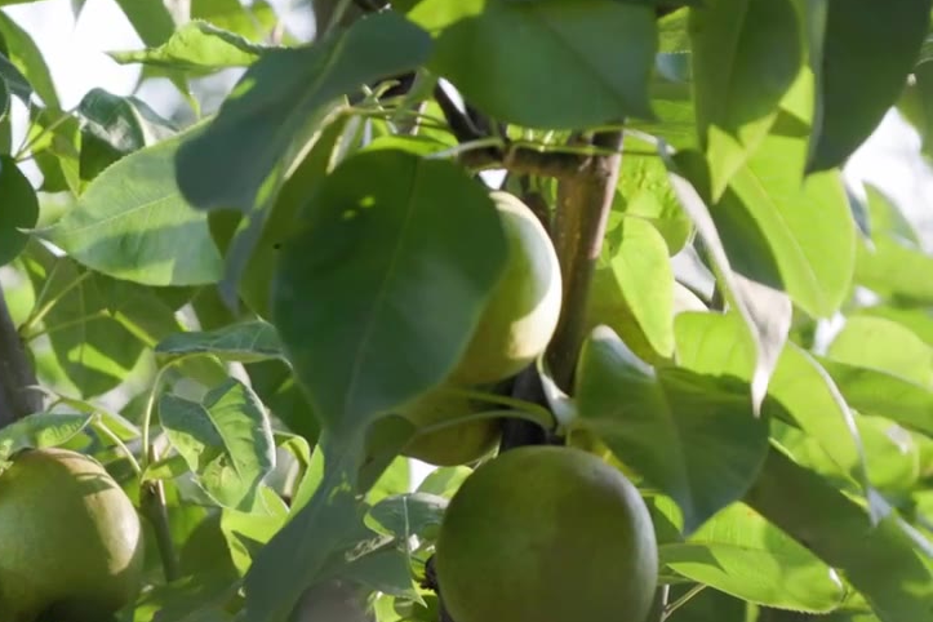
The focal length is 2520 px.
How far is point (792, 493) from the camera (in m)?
0.83
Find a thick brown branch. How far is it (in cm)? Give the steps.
Position in the image: (582, 250)
Edge pixels: (559, 382), (601, 134)
Size in the image = √((601 − 559)² + (382 − 134)²) = 252 px
True size ≈ 8.4 cm
Distance = focal length × true size / size in the image = 2520 × 8.4 / 252 = 84.0 cm
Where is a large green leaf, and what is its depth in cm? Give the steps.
Position in the image: (383, 283)
Edge pixels: (327, 425), (436, 160)
Size in the image = √((436 − 327)² + (425 − 160)²) = 287 px
True size ≈ 8.4 cm
Distance = focal length × true size / size in the image = 2520 × 8.4 / 287 = 73.8 cm
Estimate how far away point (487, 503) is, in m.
0.82
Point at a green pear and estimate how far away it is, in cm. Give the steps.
Position in the image: (547, 556)
Edge pixels: (439, 527), (656, 586)
Size in the image = √((656 − 439)² + (586 − 527)²) = 225 px
True size ≈ 7.3 cm
Distance = focal length × true size / size in the image = 2520 × 7.3 / 225 = 81.8 cm
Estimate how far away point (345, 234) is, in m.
0.76
